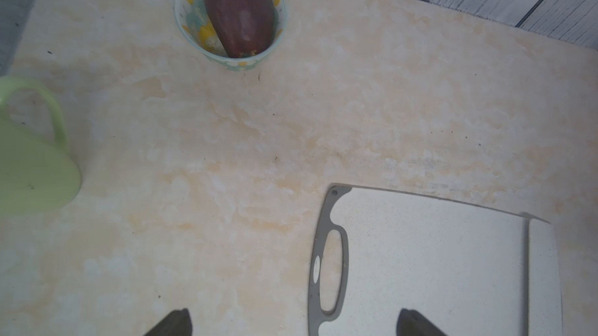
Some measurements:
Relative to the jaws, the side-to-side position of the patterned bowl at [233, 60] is 5.4 cm to the left.
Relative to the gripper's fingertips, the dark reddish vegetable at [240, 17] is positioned 4.5 cm to the left, 12.9 cm up and 21.0 cm forward.
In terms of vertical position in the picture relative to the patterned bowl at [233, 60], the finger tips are further down.
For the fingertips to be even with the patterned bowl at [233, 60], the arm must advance 20.2 cm.
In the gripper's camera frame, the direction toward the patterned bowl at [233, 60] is up.
